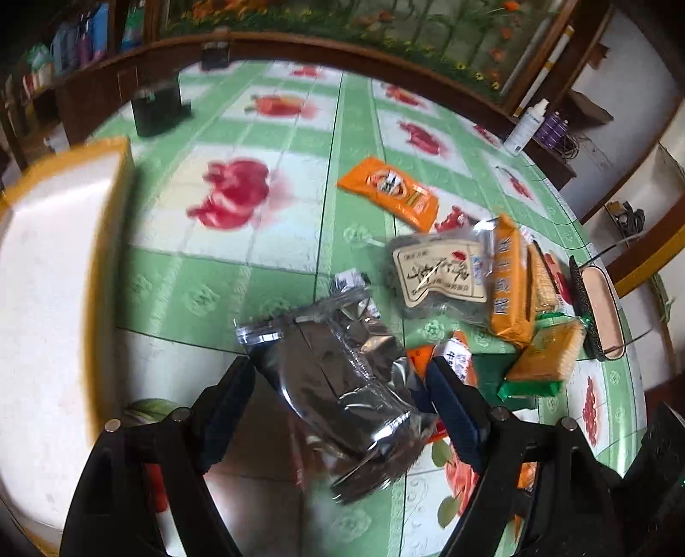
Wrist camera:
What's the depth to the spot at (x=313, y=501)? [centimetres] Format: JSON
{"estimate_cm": 10.6}
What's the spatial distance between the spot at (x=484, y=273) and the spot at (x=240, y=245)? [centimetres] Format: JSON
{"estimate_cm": 16.8}
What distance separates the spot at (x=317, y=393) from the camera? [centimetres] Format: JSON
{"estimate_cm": 9.3}
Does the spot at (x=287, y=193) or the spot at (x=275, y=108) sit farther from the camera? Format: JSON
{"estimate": "spot at (x=275, y=108)"}
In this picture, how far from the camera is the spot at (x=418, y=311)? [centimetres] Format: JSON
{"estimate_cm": 16.4}
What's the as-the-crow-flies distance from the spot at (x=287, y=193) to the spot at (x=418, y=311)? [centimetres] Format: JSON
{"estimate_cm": 13.8}
